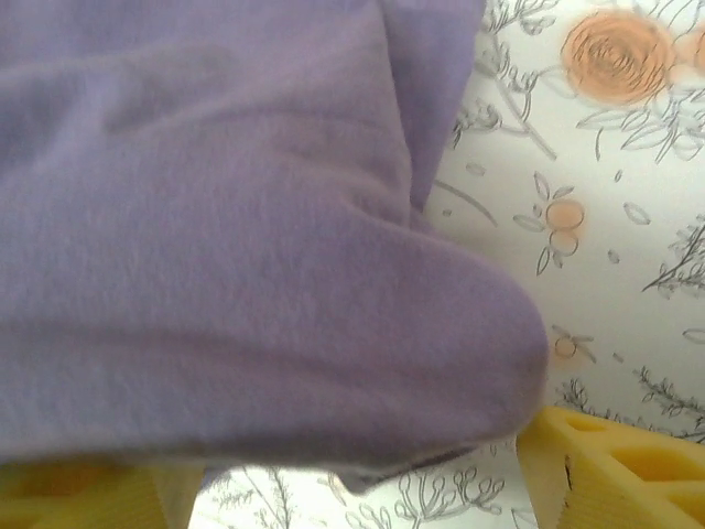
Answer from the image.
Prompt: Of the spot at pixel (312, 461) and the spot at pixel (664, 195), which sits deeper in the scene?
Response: the spot at pixel (664, 195)

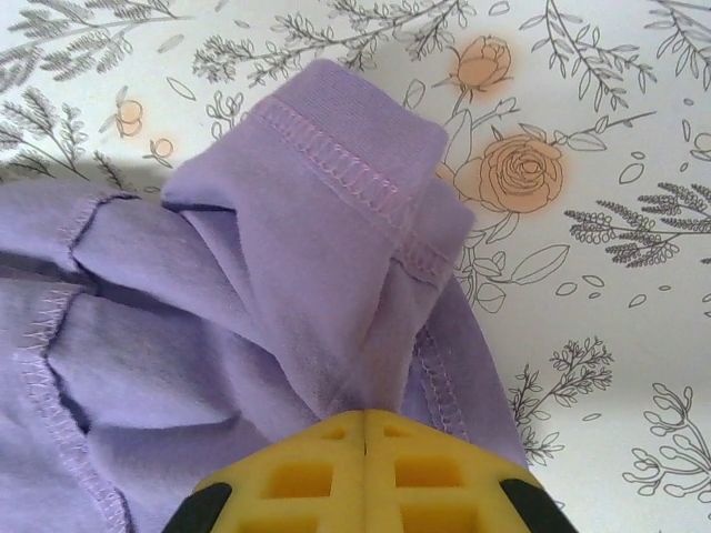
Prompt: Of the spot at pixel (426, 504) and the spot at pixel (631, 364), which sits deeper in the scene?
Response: the spot at pixel (631, 364)

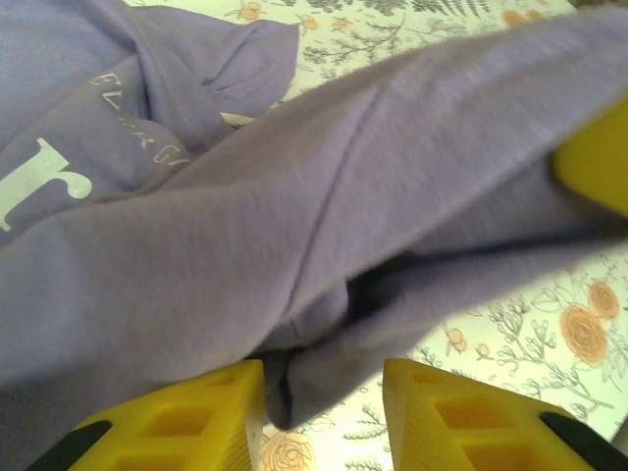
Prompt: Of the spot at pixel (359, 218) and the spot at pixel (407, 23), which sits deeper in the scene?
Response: the spot at pixel (407, 23)

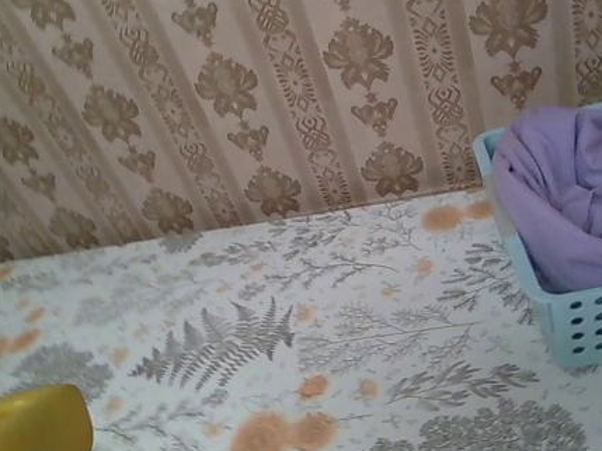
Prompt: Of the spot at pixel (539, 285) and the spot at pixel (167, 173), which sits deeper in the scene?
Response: the spot at pixel (167, 173)

